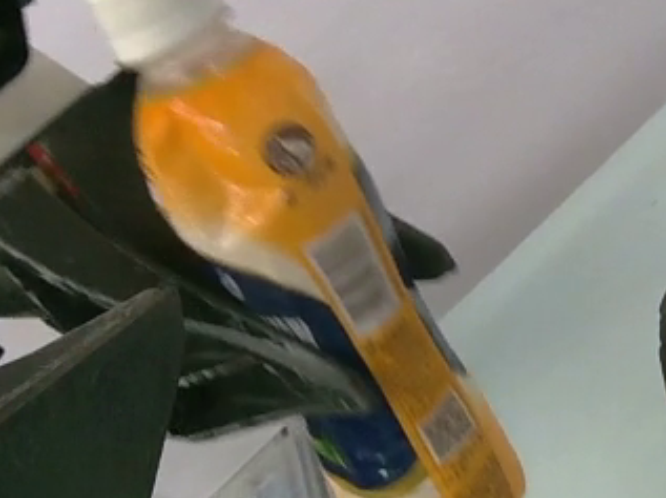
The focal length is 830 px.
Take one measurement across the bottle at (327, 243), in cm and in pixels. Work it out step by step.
Physical size ≈ 4.7 cm
Opposite edges: (237, 297), (383, 210)
Size in pixels = √((383 - 237)² + (297 - 210)²) = 170 px
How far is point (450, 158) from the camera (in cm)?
83.8
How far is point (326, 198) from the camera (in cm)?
21.3
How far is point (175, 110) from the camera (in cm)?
20.3
